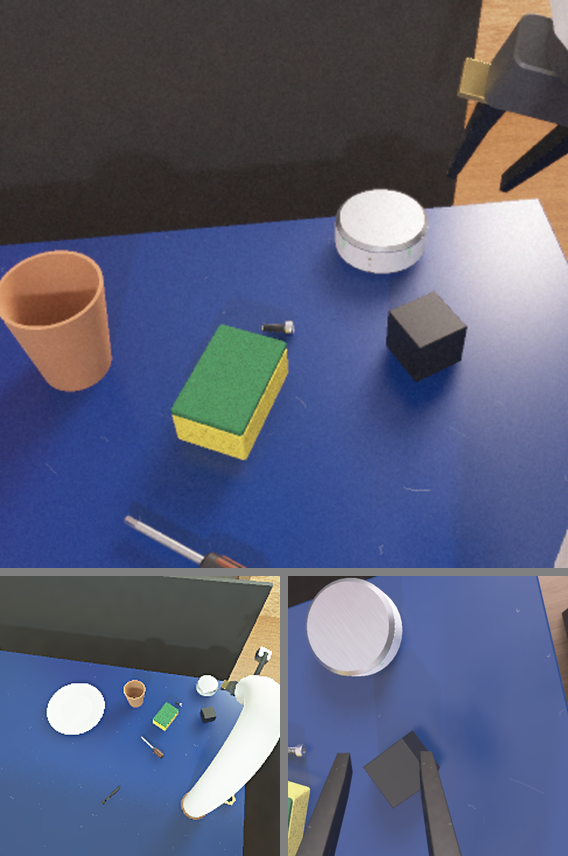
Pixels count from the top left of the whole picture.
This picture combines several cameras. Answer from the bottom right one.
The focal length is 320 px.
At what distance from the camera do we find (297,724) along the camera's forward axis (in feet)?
1.10

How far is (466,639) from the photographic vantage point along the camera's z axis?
29.8 cm

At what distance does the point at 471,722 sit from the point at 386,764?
0.09m

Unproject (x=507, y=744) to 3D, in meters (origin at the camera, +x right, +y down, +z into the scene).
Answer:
(0.073, 0.026, 0.303)

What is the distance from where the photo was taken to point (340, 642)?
0.28m

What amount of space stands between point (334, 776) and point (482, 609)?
21.5 centimetres

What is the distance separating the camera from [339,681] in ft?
1.06

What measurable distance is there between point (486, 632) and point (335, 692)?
158 mm

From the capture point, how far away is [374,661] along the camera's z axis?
279mm

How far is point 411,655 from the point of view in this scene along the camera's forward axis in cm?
30.8

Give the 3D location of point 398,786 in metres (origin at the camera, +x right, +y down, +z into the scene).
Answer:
(-0.026, 0.060, 0.278)

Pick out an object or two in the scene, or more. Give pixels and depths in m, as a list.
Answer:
- can (353, 627): 0.278 m
- bolt (294, 750): 0.330 m
- block (398, 769): 0.276 m

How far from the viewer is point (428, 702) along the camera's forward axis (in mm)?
311

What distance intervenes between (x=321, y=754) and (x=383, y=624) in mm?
153

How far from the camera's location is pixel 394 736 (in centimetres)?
32.0
